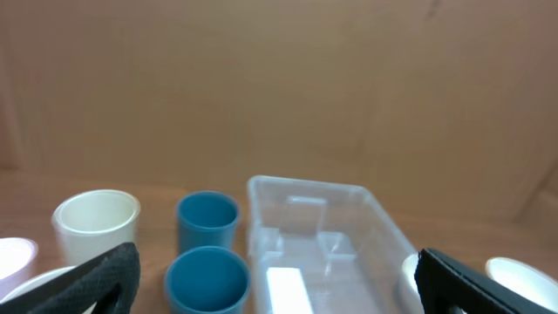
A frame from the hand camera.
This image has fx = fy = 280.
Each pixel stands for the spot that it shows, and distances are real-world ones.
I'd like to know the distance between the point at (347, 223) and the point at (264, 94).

roughly 36.3 cm

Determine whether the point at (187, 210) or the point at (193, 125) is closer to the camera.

The point at (187, 210) is in front.

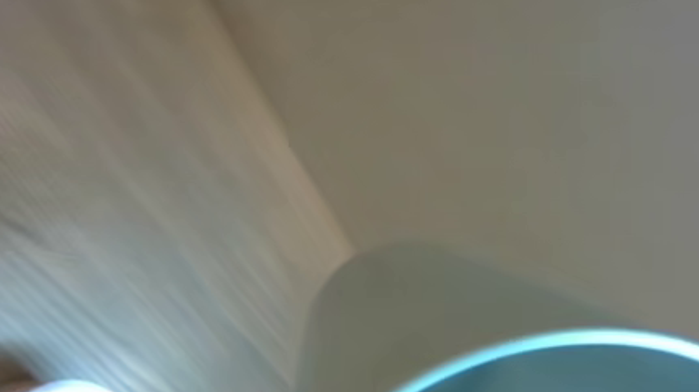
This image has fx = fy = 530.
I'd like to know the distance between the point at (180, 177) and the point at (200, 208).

roughly 3.1 cm

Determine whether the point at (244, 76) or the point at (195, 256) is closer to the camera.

The point at (195, 256) is in front.

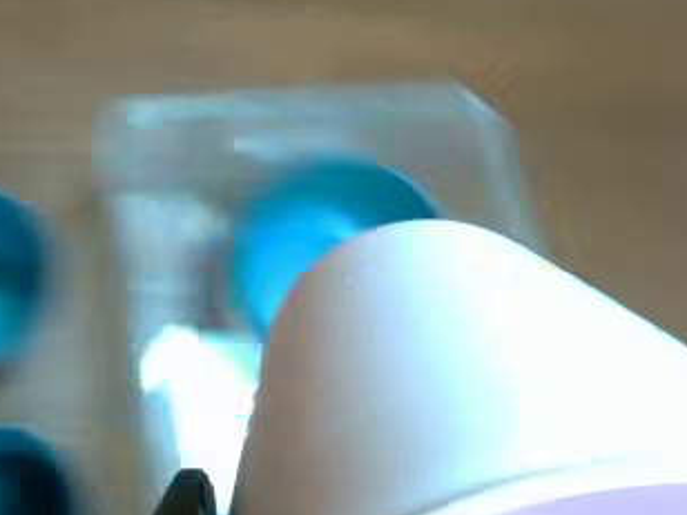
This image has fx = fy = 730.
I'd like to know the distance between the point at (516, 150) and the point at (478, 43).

roughly 11.7 cm

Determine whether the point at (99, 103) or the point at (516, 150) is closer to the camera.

The point at (99, 103) is in front.

